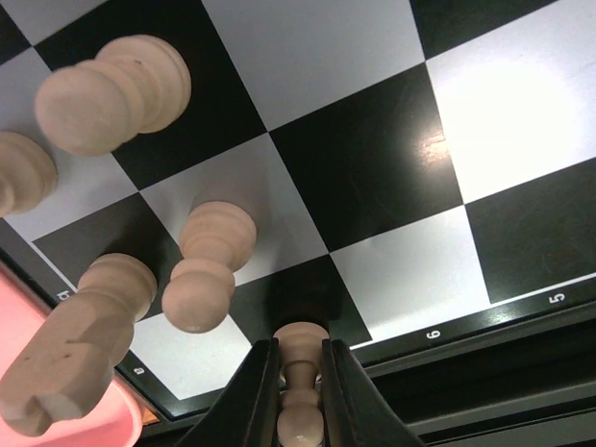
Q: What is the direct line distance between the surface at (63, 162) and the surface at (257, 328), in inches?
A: 2.4 inches
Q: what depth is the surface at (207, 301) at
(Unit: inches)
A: 2.5 inches
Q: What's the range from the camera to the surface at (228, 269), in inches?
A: 2.7 inches
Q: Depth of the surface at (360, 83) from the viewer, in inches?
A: 2.7 inches
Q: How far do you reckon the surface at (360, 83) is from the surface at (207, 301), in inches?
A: 1.9 inches
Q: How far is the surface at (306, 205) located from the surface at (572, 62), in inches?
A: 2.2 inches
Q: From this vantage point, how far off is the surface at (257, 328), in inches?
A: 4.0 inches
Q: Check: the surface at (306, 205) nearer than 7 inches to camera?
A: yes
